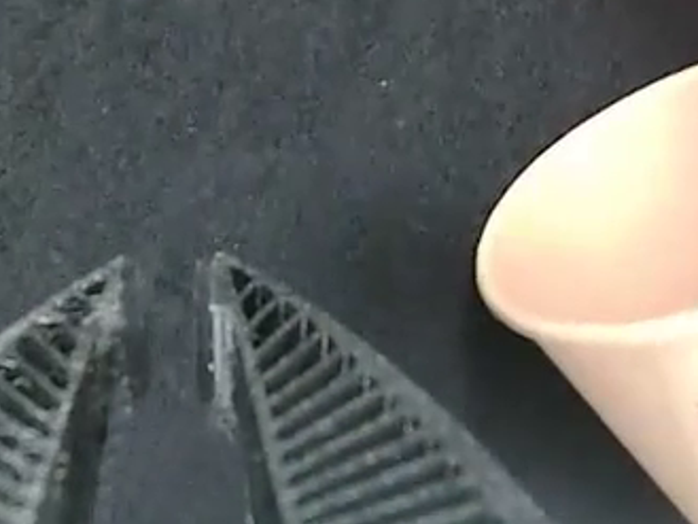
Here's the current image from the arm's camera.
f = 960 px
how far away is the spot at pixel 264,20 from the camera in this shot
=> About 180 millimeters
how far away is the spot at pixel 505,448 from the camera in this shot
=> About 209 millimeters
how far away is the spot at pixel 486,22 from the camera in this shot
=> About 194 millimeters
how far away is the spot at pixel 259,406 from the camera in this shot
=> About 105 millimeters
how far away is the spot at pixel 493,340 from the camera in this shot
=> About 203 millimeters
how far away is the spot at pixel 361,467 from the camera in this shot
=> About 98 millimeters
